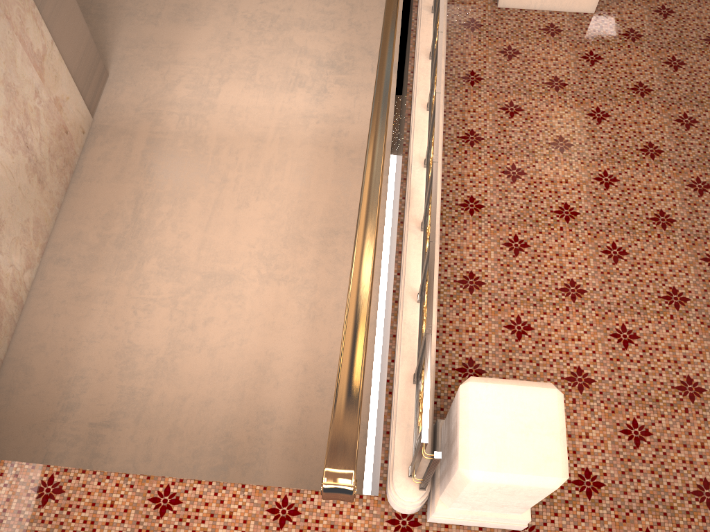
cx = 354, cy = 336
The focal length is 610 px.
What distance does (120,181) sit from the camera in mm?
7522

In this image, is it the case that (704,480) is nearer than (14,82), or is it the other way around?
(704,480)

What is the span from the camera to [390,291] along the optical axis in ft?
13.4

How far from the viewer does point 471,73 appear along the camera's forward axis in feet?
13.7

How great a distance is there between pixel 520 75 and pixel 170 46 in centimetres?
622

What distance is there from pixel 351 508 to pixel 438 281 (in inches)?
52.9

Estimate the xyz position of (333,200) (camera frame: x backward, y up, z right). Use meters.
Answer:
(-7.41, 1.65, -0.26)

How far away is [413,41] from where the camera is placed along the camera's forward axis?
14.1 feet

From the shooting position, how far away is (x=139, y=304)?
6765 mm

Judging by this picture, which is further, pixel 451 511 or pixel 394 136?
pixel 394 136

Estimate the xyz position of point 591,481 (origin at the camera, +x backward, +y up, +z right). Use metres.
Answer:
(-2.95, -0.70, 1.14)

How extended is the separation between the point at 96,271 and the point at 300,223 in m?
2.39

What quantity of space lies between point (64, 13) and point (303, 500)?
6940 mm

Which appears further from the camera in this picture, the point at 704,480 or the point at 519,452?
the point at 704,480

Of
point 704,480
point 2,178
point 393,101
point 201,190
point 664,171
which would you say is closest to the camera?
point 704,480

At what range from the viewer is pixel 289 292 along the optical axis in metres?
6.84

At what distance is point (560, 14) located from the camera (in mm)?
4441

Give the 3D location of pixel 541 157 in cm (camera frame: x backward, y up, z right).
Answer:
(-384, 112, 118)

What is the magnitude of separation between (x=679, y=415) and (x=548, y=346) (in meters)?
0.72

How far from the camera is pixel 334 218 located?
729 cm

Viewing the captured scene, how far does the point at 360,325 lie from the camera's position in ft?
8.65

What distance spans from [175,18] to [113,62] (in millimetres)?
1176

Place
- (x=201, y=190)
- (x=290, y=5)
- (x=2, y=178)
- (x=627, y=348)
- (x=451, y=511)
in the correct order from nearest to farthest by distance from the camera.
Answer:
(x=451, y=511) → (x=627, y=348) → (x=2, y=178) → (x=201, y=190) → (x=290, y=5)
